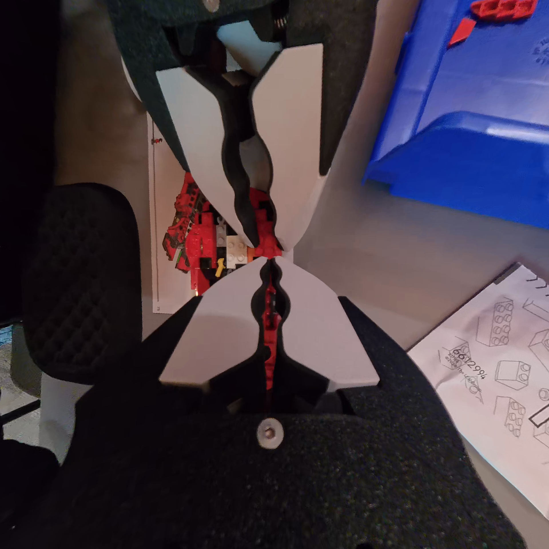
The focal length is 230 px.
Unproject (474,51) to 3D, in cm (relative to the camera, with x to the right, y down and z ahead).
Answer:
(12.0, -13.3, 13.8)

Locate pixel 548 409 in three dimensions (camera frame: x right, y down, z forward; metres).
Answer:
(0.161, 0.079, 0.135)

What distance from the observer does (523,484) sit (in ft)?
0.45

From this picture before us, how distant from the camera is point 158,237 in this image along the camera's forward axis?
20.2 cm

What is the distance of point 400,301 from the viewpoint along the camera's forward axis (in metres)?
0.16

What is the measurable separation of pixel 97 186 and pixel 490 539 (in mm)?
283

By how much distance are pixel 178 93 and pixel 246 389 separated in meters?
0.12

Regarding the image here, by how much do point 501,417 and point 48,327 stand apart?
1.172ft

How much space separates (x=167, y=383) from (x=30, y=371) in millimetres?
403

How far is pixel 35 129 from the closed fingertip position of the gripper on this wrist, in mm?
264

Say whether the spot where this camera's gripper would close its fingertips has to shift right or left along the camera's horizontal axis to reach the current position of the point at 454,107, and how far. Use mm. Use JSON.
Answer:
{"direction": "right", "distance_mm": 113}

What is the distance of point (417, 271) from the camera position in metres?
0.15

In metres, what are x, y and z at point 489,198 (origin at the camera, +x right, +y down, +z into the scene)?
(0.100, -0.036, 0.107)

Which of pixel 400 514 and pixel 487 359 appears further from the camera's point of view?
pixel 487 359

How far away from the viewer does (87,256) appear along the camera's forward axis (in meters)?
0.20

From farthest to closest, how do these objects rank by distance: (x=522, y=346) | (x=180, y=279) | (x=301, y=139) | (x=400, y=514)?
1. (x=180, y=279)
2. (x=522, y=346)
3. (x=301, y=139)
4. (x=400, y=514)

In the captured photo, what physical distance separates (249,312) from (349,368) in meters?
0.04

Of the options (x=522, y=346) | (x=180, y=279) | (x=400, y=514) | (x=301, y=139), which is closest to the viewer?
(x=400, y=514)

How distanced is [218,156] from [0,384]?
210.4 centimetres

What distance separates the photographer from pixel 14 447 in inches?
7.41

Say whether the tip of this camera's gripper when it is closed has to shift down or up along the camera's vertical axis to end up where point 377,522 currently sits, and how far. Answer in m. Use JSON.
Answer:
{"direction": "down", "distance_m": 0.051}

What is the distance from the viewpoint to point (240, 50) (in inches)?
3.75

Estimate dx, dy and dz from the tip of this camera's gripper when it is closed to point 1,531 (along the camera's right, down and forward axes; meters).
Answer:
(-0.175, 0.175, 0.005)

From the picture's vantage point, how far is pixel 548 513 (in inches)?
5.31

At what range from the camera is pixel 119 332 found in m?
0.20

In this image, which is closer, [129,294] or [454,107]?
[454,107]

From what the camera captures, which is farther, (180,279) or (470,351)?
(180,279)
